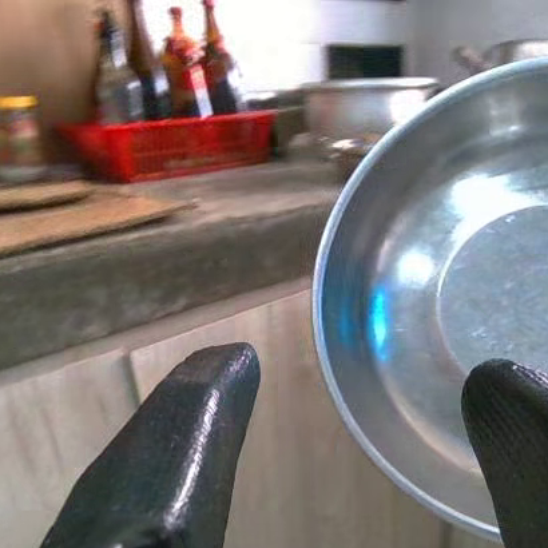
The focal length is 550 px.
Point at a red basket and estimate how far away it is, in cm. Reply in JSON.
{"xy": [131, 151], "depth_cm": 77.0}
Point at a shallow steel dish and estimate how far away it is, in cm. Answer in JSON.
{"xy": [512, 225], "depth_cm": 19.6}
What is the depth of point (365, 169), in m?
0.185
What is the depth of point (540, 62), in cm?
16.6
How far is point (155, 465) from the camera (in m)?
0.063
